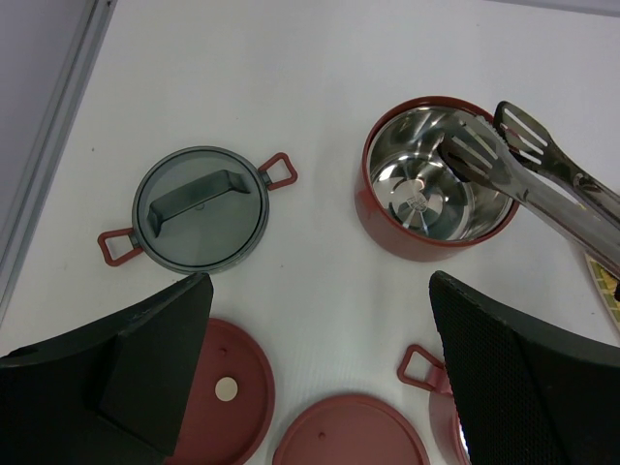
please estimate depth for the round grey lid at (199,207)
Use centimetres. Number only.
39.8
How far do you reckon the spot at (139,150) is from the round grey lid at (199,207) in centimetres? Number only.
11.1
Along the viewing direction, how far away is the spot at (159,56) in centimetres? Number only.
46.9
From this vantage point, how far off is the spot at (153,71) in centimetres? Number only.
46.3
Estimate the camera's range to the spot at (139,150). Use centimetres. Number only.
43.3
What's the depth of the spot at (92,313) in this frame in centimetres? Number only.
38.1
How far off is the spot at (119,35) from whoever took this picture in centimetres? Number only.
47.7
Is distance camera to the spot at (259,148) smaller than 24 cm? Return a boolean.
False
